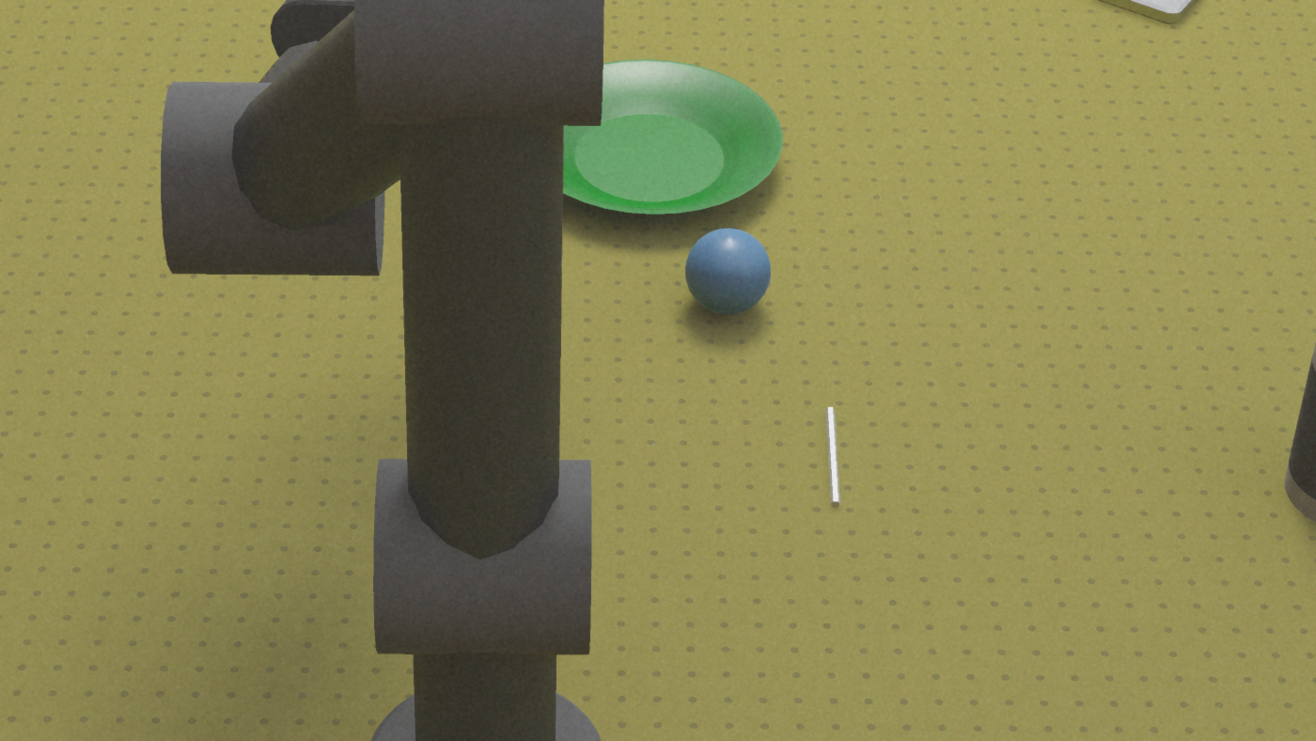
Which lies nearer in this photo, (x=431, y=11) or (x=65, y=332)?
(x=431, y=11)

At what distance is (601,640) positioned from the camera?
159.1 centimetres

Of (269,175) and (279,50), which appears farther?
(279,50)

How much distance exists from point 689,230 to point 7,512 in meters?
0.47

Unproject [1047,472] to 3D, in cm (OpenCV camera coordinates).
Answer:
(22.4, 5.9, 170.7)

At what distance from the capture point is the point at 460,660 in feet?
4.55

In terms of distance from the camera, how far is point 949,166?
1935 millimetres

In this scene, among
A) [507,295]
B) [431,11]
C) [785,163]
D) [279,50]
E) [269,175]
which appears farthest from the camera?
[785,163]

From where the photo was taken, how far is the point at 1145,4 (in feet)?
6.80

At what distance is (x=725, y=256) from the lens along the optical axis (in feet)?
5.82

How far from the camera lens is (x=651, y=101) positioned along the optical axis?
6.453 feet

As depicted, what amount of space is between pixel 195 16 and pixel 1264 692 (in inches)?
35.21

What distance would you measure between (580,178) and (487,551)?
1.959ft

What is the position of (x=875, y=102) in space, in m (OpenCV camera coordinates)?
(0.146, -0.180, 1.989)

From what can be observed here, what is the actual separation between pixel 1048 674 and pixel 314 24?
517 mm

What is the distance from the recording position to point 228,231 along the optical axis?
1.38 meters

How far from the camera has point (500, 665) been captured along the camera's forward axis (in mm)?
1388

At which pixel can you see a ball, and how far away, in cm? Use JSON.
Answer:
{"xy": [728, 271], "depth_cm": 177.3}
